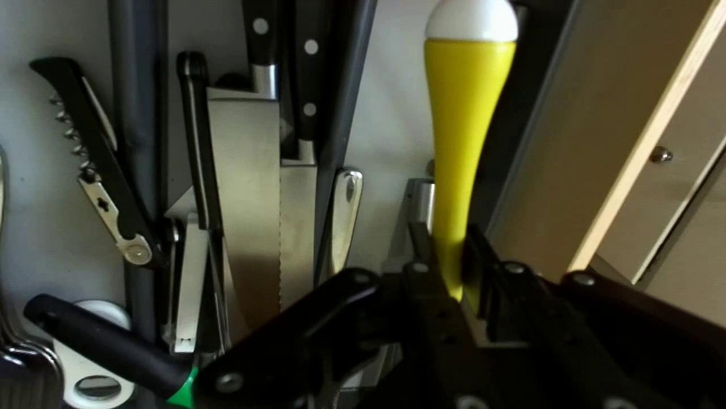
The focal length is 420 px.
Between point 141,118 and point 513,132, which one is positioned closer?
point 141,118

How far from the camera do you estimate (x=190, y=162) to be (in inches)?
9.40

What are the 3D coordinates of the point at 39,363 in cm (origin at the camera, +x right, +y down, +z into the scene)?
(-22.1, 10.6, 28.2)

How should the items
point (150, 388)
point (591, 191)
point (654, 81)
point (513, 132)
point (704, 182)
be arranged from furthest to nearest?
point (704, 182) > point (150, 388) > point (513, 132) > point (591, 191) > point (654, 81)

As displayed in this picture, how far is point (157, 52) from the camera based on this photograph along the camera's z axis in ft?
0.700

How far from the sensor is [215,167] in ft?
0.792

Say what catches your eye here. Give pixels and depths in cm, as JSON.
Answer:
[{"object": "grey tray", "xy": [135, 113], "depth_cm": 21.8}, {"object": "corkscrew", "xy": [102, 153], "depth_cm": 22.4}, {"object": "spoon", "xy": [468, 108], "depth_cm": 12.8}]

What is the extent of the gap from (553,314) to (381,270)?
230 mm

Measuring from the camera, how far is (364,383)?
36.1cm

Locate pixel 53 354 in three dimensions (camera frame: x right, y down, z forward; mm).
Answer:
(-215, 102, 286)

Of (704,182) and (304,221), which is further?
(704,182)

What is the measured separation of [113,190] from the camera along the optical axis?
9.12 inches

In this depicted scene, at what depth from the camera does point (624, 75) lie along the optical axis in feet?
0.731

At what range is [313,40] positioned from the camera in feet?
0.721

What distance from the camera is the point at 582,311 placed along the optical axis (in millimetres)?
114

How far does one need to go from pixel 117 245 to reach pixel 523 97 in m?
0.273

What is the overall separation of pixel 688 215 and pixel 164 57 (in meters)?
0.775

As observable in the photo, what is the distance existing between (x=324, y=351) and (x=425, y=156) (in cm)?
20.7
